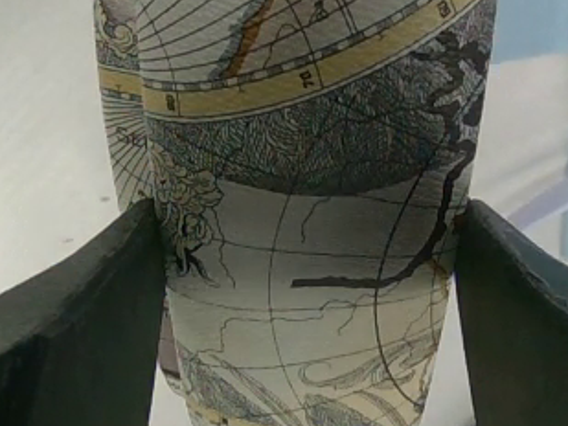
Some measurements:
camera-to-spot at pixel column 195, row 417 minus camera-to-spot at pixel column 274, row 63? Answer: 0.044 m
Please tell me the depth of the spot at pixel column 195, row 412 as seen from the camera. Answer: 0.154 m
In this picture, how far from the camera is the spot at pixel column 100, row 281? Answer: 0.101 m
